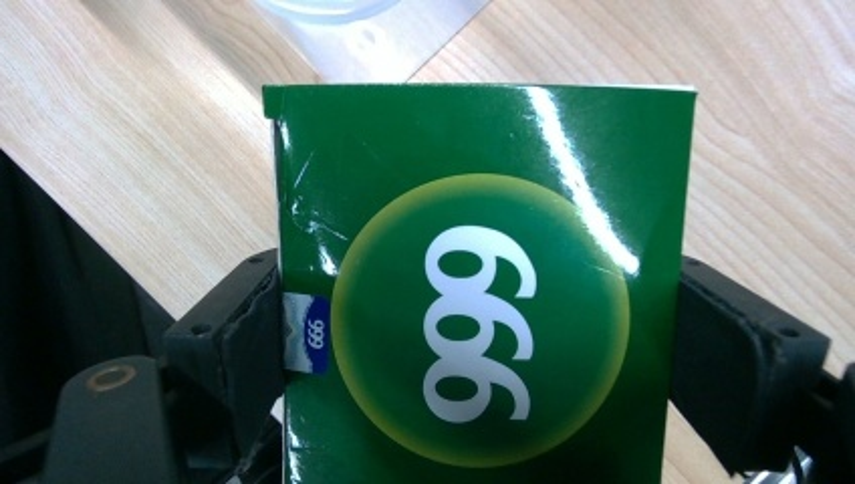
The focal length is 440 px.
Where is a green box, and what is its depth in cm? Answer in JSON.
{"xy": [482, 200], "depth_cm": 7.7}
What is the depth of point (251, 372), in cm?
7.2
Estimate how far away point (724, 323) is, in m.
0.069
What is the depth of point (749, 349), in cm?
6.5
